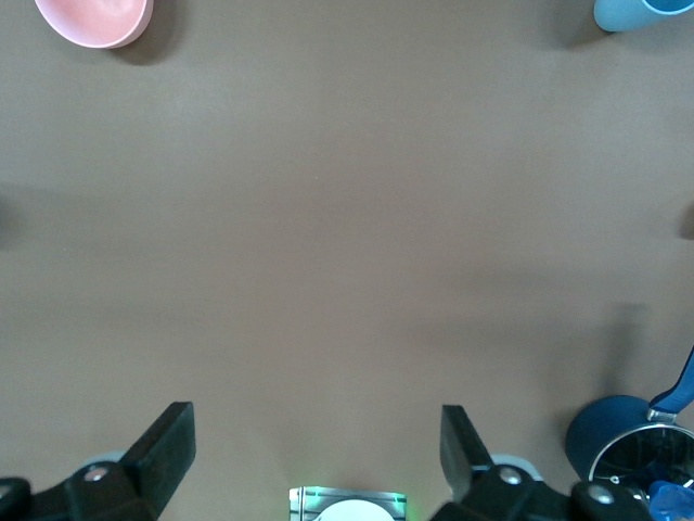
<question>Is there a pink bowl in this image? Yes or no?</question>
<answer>Yes.</answer>
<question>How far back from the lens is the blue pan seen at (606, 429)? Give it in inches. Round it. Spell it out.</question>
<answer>Twenty-three inches.</answer>
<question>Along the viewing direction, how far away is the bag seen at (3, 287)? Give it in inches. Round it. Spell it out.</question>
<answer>Bag not visible.</answer>
